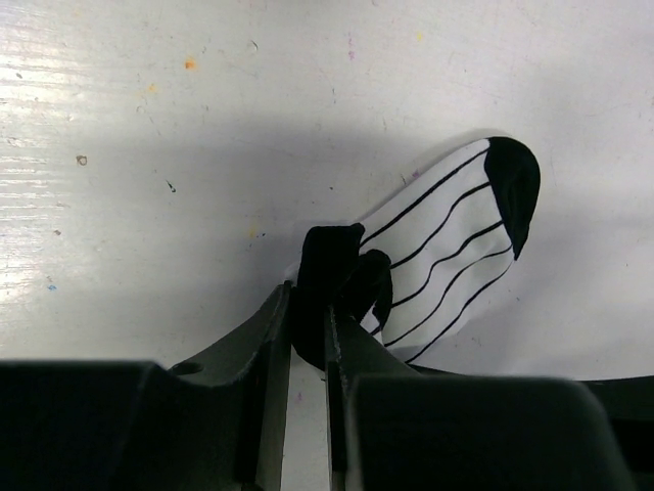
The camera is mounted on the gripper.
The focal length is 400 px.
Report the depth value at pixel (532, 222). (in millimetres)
214
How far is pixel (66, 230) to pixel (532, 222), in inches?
8.4
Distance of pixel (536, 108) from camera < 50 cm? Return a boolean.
True
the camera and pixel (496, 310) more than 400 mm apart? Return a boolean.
False
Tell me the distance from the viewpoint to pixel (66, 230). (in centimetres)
12.0
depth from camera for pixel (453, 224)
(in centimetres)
18.6
